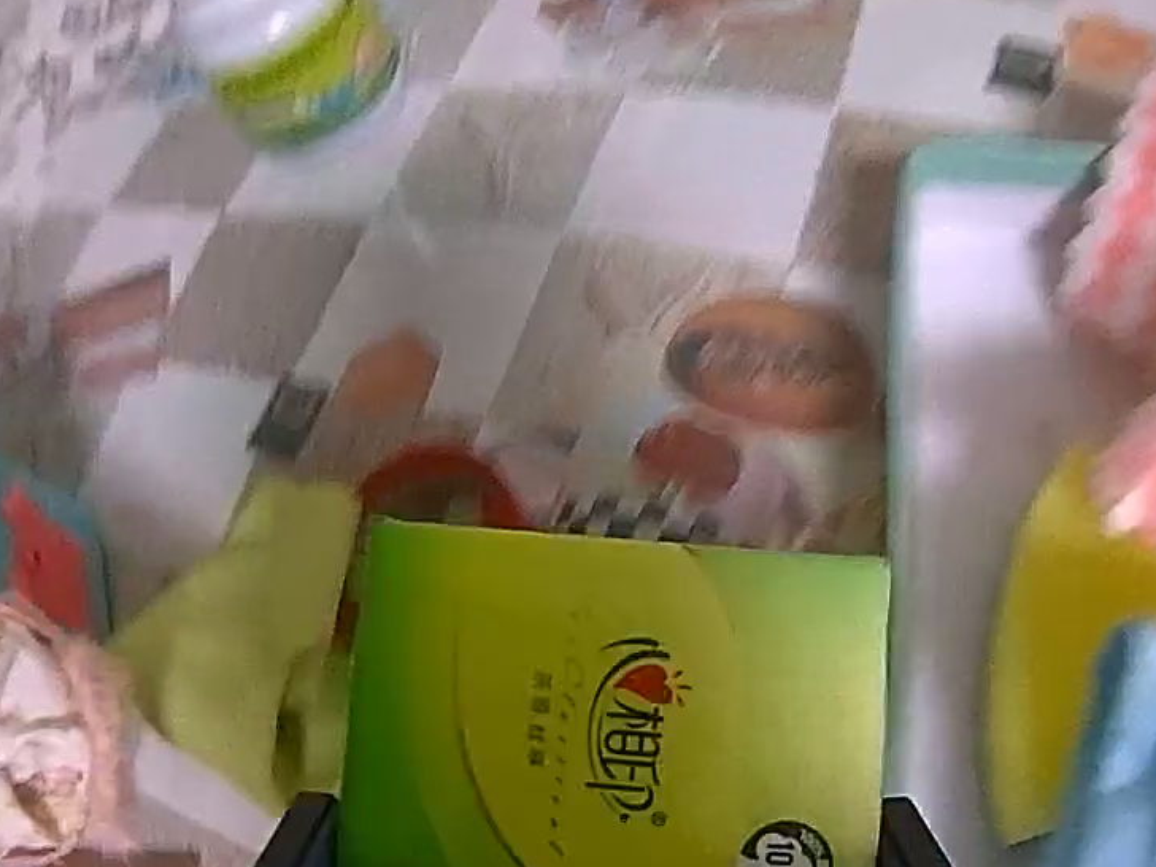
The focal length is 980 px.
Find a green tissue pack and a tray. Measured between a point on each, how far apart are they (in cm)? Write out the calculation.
Green tissue pack: pixel (596, 734), depth ≈ 10.8 cm
Tray: pixel (993, 389), depth ≈ 21.6 cm
Gap across the image ≈ 11.1 cm
Depth gap = 21.6 - 10.8 = 10.8 cm
Total distance = sqrt(gap across the image^2 + depth gap^2) = sqrt(11.1^2 + 10.8^2) = 15.5 cm
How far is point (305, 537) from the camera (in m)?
0.20
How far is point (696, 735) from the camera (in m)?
0.11
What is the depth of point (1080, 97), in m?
0.24
